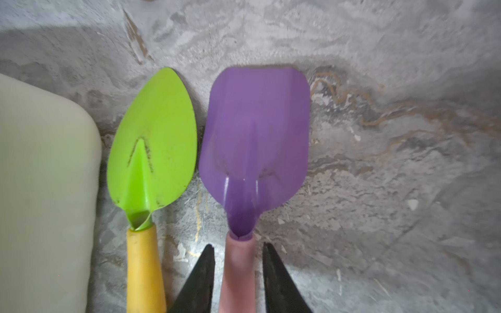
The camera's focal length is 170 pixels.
[request] A puck slides from the yellow handle at column 143, row 269 horizontally toward the left border of the image. Will it go over the image's central vertical line?
[reply] no
[request] Along the image's horizontal, which way should someone push the yellow handle at column 143, row 269 to move it toward the purple square-bladed shovel at column 255, row 129, right or left?
[reply] right
[request] Cropping in from just one edge, from which edge, top or bottom, would the yellow handle at column 143, row 269 survive longer than the purple square-bladed shovel at column 255, row 129?
[reply] top
